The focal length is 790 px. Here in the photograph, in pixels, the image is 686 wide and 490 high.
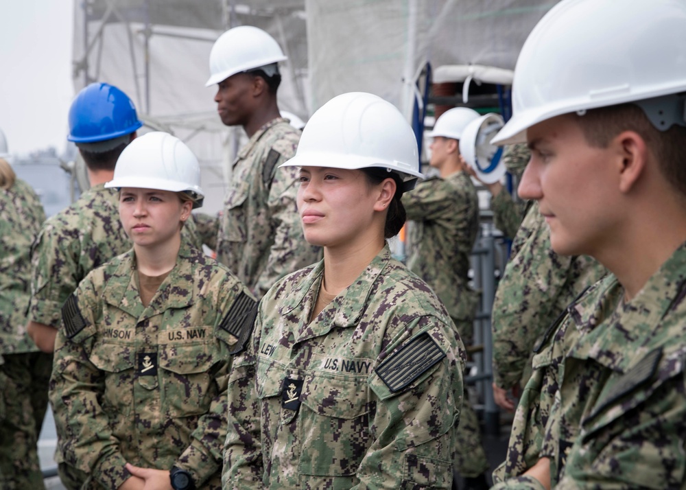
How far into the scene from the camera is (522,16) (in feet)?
17.5

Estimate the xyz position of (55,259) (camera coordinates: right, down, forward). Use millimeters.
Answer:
(-1305, 64, 3586)

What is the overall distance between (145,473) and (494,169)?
3.27 m

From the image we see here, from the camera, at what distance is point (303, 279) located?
2432 mm

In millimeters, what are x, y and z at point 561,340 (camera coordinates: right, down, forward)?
(455, 198, 1646)

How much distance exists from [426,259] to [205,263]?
7.93ft

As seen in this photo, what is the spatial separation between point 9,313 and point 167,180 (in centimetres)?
206

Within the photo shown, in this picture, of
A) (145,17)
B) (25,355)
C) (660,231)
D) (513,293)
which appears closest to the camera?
(660,231)

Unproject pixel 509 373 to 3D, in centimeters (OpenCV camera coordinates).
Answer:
(80, 62, 379)

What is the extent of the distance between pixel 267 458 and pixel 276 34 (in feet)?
33.9

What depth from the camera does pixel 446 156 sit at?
5.64m

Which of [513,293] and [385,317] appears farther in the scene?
[513,293]

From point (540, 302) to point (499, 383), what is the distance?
0.55 m

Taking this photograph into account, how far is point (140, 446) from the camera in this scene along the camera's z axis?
298cm

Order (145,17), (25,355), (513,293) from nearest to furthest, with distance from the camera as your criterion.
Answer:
(513,293)
(25,355)
(145,17)

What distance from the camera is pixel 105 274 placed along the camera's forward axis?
10.4 feet

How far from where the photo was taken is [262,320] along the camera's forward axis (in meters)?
2.42

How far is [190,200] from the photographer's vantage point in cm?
335

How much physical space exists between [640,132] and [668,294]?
29 cm

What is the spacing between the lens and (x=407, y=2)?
5.51 meters

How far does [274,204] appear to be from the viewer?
12.6 ft

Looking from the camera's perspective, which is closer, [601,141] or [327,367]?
[601,141]

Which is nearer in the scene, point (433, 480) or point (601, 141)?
point (601, 141)
